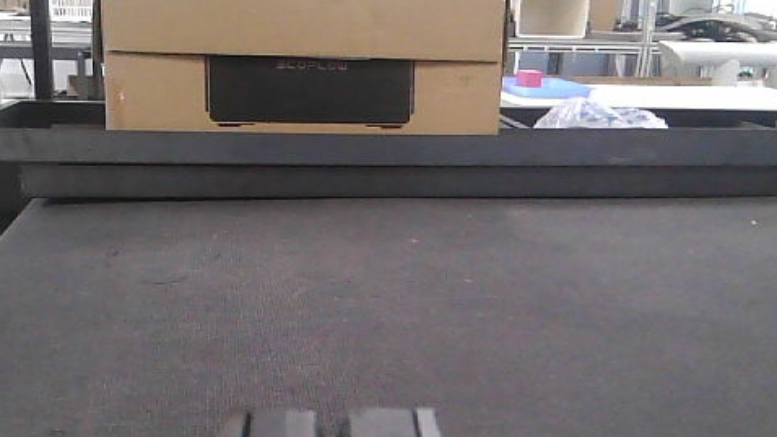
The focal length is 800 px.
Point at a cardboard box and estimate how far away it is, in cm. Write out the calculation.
Pixel: (249, 34)
Opposite edges: (103, 29), (502, 46)
Size in pixels = √((502 - 103)² + (46 - 29)²) = 399 px
True size ≈ 45.5 cm
Distance = focal length × true size / size in pixels = 800 × 45.5 / 399 = 91.2 cm
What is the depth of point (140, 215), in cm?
85.8
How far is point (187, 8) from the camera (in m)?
0.88
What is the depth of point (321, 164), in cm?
91.7
